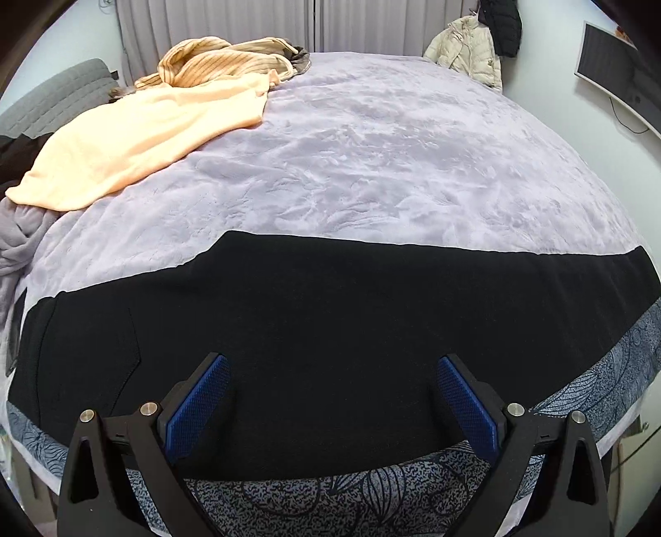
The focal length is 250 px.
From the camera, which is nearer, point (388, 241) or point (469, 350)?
point (469, 350)

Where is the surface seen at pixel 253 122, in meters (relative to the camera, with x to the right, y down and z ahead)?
(-0.129, -0.258, 0.343)

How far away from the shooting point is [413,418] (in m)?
0.116

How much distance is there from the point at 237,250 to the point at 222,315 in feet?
0.158

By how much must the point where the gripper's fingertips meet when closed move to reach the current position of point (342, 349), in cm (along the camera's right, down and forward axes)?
(0.6, 0.3, 0.8)

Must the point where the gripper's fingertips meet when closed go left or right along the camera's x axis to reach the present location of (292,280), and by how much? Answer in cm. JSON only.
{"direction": "left", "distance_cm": 2.5}

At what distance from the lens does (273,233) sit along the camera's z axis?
0.219 meters

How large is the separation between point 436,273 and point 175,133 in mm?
501

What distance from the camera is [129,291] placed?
163 millimetres

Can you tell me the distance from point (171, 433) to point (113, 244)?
0.290 metres

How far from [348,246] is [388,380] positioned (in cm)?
9.2

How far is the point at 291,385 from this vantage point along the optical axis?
0.421ft

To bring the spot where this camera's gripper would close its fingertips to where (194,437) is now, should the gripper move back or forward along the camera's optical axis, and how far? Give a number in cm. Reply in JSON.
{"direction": "back", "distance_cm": 6.1}

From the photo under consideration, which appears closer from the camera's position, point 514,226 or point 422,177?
point 514,226

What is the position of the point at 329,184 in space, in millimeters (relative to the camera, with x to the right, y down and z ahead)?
(-3, -102, 257)

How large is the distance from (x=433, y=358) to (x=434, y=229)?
0.417ft

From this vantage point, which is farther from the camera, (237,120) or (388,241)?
(237,120)

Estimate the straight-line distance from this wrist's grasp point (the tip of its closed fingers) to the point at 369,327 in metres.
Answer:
0.027

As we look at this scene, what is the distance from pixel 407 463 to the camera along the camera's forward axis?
0.100 metres

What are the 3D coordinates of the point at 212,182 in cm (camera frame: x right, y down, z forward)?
(-14.8, -12.1, 27.3)

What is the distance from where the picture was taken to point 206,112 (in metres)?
0.396

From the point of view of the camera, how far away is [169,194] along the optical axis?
0.268 metres

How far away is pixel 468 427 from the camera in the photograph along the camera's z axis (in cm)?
7.4

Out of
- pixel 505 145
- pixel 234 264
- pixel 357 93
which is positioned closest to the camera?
pixel 234 264

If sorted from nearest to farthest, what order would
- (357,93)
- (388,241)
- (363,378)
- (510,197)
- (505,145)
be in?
(363,378) → (388,241) → (510,197) → (505,145) → (357,93)

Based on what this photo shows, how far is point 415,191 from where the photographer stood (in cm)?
25.1

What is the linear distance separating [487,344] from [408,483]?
96 millimetres
